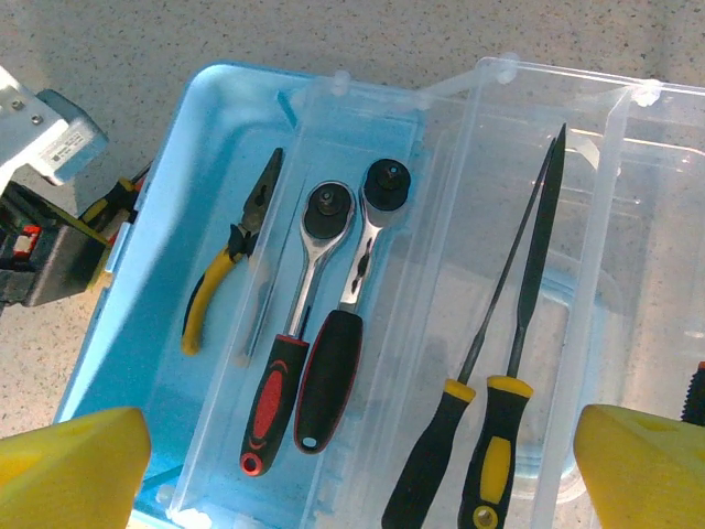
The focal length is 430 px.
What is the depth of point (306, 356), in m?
0.212
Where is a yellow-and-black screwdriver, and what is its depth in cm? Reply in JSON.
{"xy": [490, 473], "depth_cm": 15.5}
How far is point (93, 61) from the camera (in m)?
0.383
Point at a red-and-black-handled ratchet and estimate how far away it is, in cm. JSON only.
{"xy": [326, 217], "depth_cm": 22.1}
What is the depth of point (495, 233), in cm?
29.6
